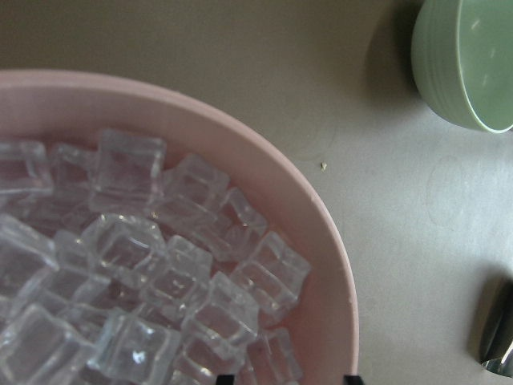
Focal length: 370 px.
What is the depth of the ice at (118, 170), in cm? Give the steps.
True size ≈ 2.3 cm
Endpoints: (93, 169), (161, 174)
Size in the image = sqrt((161 - 93)^2 + (174 - 169)^2) = 68 px
Depth = focal length * true size / size in the image = 370 * 2.3 / 68 = 12.5 cm
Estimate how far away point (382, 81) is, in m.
0.292
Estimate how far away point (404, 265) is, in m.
0.334
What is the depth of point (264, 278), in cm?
15.7
